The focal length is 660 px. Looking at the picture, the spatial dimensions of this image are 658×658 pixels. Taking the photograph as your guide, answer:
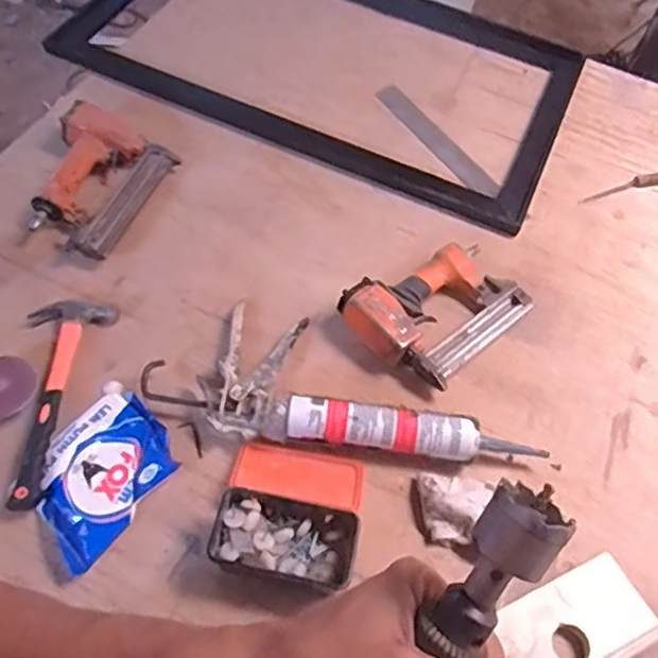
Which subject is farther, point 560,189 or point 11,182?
point 560,189

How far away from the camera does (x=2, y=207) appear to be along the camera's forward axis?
0.901 m

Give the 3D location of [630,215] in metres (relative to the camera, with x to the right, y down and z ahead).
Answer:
(0.460, -0.172, 1.008)

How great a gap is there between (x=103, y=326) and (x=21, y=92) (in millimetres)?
1571

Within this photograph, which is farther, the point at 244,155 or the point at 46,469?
the point at 244,155

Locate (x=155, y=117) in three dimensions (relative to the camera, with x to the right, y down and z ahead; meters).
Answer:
(-0.262, -0.320, 0.999)

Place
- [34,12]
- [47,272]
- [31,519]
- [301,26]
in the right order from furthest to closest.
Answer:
[34,12] → [301,26] → [47,272] → [31,519]

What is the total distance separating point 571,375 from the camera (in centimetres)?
86.3

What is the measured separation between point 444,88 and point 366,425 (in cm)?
66.2

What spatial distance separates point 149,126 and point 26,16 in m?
1.716

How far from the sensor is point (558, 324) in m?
0.906

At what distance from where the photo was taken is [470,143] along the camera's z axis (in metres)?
1.063

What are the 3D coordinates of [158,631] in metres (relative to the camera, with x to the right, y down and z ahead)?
(-0.074, 0.132, 0.289)

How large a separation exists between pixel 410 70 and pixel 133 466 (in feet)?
2.657

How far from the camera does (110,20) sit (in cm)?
110.2

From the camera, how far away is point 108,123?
37.81 inches

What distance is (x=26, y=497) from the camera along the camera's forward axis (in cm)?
68.2

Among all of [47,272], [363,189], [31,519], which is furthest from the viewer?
[363,189]

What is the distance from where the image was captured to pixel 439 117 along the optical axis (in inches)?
43.07

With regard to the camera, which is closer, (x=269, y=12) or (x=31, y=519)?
(x=31, y=519)

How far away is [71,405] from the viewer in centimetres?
75.9

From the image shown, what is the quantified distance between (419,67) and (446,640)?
3.466 feet

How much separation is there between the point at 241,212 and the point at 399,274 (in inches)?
9.69
